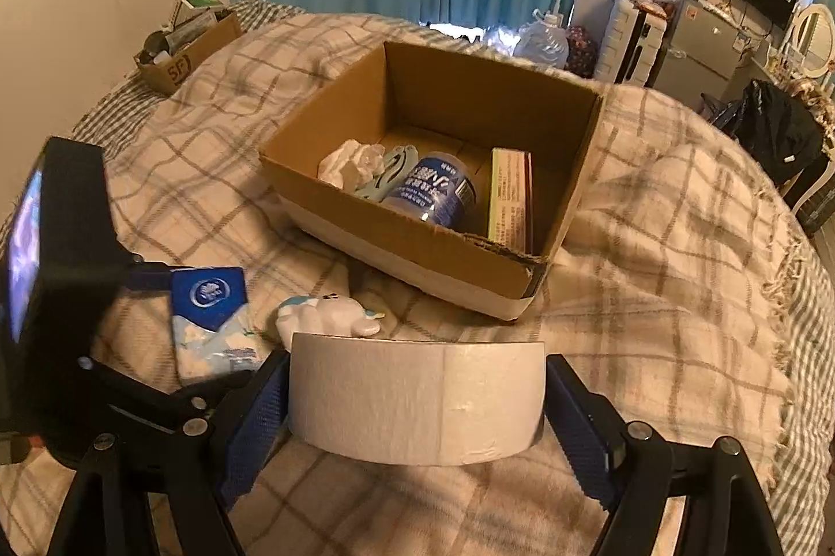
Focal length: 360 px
How much is the width of the blue label at x=436, y=186?
A: 5 cm
B: 4 cm
A: 5 cm
Depth to the white bear-shaped toy, please.
A: 23 cm
B: 80 cm
C: 43 cm
D: 12 cm
A: 23 cm
Find the distance between the blue label at x=436, y=186 and the camera.
A: 15 cm
B: 28 cm
B: 28 cm
